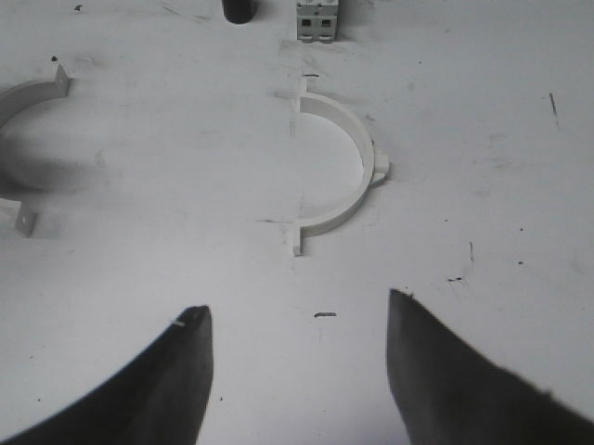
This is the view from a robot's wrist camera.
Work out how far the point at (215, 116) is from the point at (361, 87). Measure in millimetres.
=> 131 millimetres
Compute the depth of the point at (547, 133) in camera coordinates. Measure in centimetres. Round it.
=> 38 centimetres
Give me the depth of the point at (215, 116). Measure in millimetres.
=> 393 millimetres
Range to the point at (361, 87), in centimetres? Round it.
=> 41 centimetres
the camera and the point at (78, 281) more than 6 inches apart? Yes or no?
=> yes
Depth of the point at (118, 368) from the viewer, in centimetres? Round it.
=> 31 centimetres
